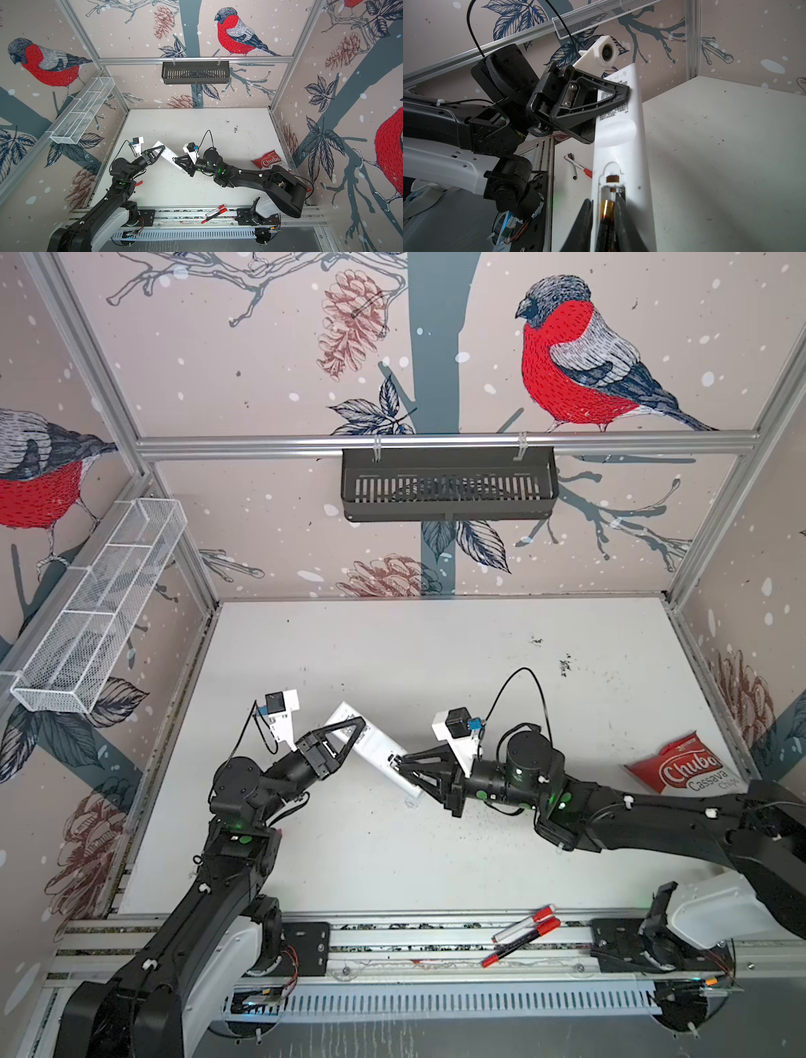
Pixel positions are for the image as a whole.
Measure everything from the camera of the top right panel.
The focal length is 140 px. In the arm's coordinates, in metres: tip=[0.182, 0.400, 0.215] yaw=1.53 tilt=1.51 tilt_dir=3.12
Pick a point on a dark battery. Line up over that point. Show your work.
Dark battery: pixel (607, 210)
Where the gripper would land: (605, 210)
Error right in the picture ~ 0.001 m
Error up in the picture ~ 0.000 m
Picture right, in the arm's axes = (cos(yaw), sin(yaw)) = (cos(1.53), sin(1.53)) = (0.041, 0.999)
Picture up, in the arm's axes = (-sin(yaw), cos(yaw)) = (-0.999, 0.041)
Move = error right * picture right + error up * picture up = 0.001 * (0.041, 0.999) + 0.000 * (-0.999, 0.041) = (0.000, 0.001) m
New position = tip + move = (0.182, 0.400) + (0.000, 0.001) = (0.182, 0.401) m
Length of the move = sqrt(0.000**2 + 0.001**2) = 0.001 m
Lined up before moving (within 0.02 m)? 0.001 < 0.02, so yes
